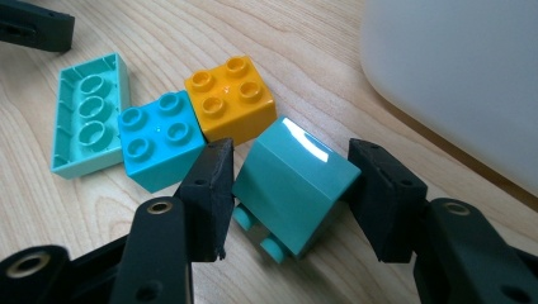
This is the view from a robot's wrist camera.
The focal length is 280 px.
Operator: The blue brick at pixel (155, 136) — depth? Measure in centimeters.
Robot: 11.0cm
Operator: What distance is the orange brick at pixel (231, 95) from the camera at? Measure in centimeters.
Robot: 11.5cm
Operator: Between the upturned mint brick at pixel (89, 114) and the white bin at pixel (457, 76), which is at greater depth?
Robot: the upturned mint brick
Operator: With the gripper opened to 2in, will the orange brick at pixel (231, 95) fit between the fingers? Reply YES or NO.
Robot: YES
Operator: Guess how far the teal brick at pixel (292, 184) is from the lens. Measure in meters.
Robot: 0.077m
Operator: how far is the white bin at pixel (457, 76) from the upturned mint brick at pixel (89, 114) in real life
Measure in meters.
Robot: 0.156m
